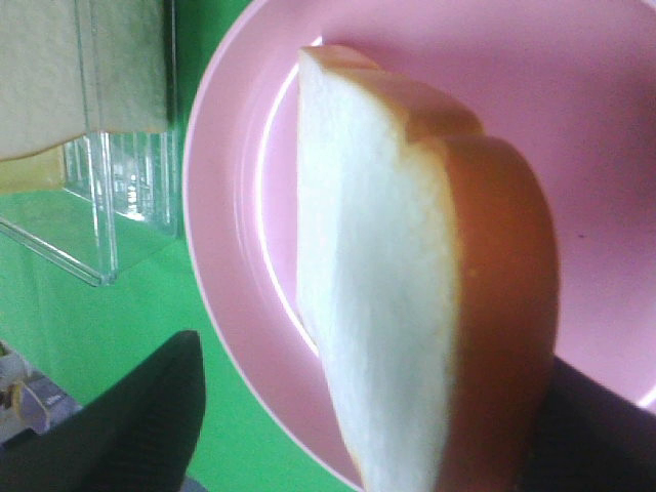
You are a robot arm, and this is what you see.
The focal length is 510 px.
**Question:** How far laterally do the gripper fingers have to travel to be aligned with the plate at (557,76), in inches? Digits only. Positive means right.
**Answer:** 2.6

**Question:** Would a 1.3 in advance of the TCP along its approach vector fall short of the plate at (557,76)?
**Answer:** Yes.

